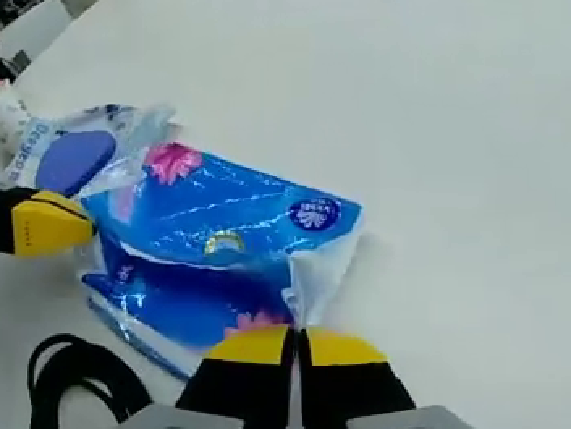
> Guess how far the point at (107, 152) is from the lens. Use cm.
24.2 centimeters
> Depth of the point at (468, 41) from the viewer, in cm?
20.8 centimeters
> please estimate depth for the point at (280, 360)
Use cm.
9.2 centimeters
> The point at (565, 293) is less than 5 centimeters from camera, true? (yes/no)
No
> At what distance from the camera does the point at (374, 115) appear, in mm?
196 millimeters
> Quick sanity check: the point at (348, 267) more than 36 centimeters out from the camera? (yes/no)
No
